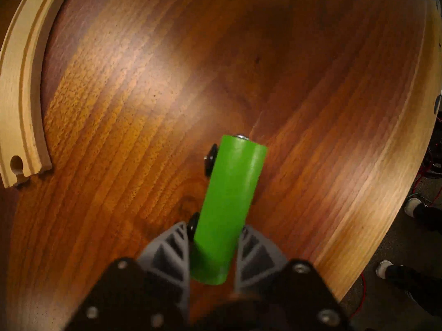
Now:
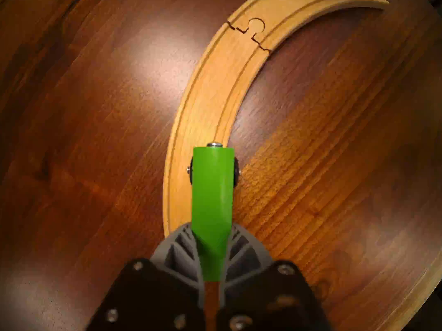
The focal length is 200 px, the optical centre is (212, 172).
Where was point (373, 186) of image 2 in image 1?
[221, 63]
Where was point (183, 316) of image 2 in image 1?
on the gripper
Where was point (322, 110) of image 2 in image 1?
out of view
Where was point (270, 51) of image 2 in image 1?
out of view
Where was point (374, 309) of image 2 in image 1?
[289, 234]
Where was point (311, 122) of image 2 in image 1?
[123, 13]
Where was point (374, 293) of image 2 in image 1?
[277, 210]
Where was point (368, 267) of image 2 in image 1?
hidden
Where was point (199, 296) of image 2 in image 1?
on the gripper
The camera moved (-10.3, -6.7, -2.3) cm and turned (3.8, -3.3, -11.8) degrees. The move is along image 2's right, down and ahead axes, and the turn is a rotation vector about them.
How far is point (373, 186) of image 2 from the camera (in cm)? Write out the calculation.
Match in image 1: (221, 63)
Lens distortion: too large to triangulate
Depth by eye ~ 14.6 cm
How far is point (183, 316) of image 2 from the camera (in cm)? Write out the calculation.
Match in image 1: it moves with the camera, so can't triangulate
Depth by eye ~ 5.7 cm
